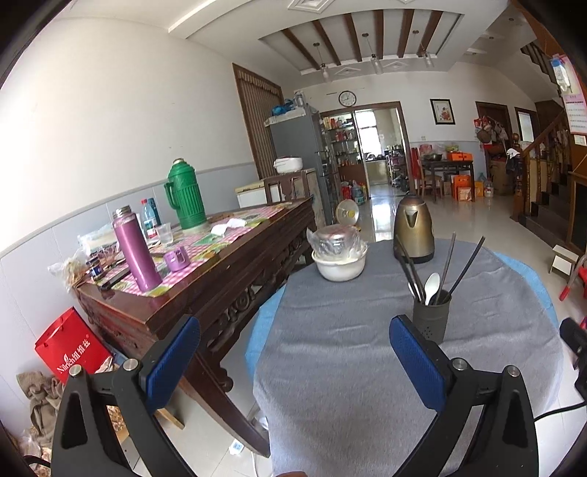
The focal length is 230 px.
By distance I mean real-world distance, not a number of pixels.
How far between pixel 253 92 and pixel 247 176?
1319 millimetres

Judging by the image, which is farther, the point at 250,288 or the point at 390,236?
the point at 390,236

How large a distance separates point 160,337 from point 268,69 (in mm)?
3832

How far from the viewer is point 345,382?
0.354m

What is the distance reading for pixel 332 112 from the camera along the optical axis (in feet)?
12.788

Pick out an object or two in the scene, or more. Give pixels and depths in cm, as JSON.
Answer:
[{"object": "dark wooden sideboard", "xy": [206, 279], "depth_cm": 47.3}]

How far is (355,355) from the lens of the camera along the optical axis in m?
0.409

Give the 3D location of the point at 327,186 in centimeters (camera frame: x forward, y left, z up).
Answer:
(298.7, -47.7, 89.7)

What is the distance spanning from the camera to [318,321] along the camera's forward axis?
53.9cm

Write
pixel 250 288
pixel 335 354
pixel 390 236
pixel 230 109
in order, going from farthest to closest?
pixel 390 236 → pixel 230 109 → pixel 250 288 → pixel 335 354

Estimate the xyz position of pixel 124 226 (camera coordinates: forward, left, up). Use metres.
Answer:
(0.372, 0.347, 0.052)

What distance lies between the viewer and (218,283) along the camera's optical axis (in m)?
0.517

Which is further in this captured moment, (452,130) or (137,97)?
(452,130)

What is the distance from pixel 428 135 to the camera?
344.6 centimetres

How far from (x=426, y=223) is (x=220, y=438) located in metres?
1.218

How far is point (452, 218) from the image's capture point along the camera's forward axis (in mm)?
2535

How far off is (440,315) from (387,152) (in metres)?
4.746

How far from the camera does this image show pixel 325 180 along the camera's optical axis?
2.911 metres
